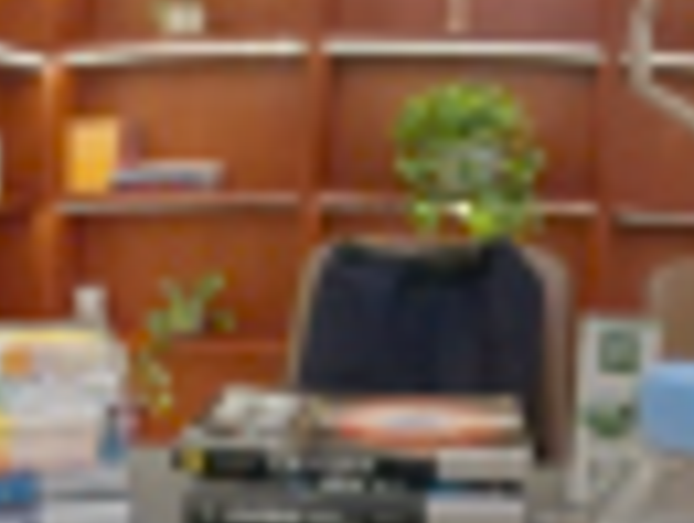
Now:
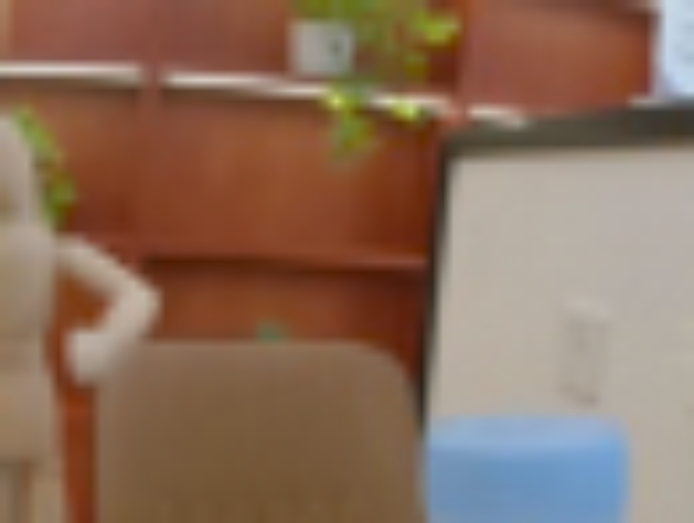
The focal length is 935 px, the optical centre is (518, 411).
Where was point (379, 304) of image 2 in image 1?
out of view
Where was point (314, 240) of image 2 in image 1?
out of view
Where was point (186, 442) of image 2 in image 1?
out of view
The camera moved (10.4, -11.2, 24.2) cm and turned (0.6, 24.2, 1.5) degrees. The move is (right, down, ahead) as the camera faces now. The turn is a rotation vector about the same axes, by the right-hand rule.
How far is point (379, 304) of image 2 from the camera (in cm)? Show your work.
Match in image 1: out of view, so can't triangulate
Depth by eye ~ 252.2 cm
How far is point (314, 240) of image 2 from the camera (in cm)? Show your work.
Match in image 1: out of view, so can't triangulate
Depth by eye ~ 239.6 cm
